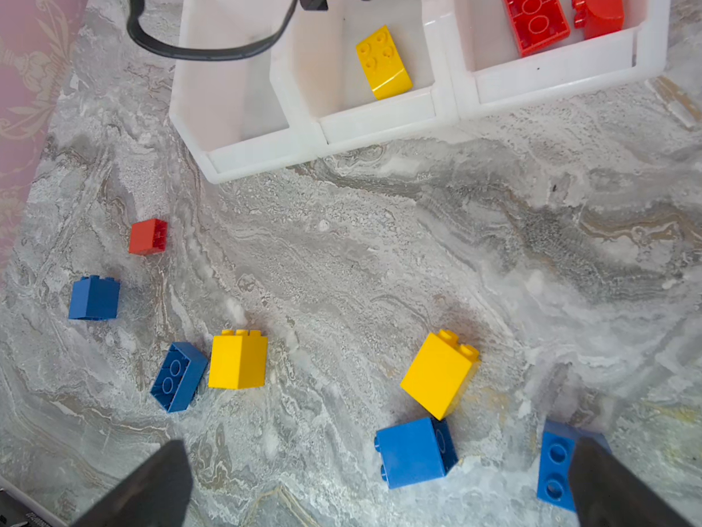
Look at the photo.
**Question:** Reading the image line by line, starting at the top like a page of text, which of the blue lego @ <416, 451> or the blue brick @ <96, 290> comes earlier?
**Answer:** the blue brick

**Question:** Tap the blue lego @ <416, 451> on its side farthest from the blue brick @ <96, 290>. Does it scoot left or right as the camera sees it?
**Answer:** left

**Question:** Seen from the camera, would moving leftward make the gripper's sideways miss of the blue brick @ <96, 290> worse?
**Answer:** no

**Question:** Which side of the photo, top or bottom, should a crop start from so that the blue lego @ <416, 451> disappears before the yellow lego @ <382, 66>?
**Answer:** bottom

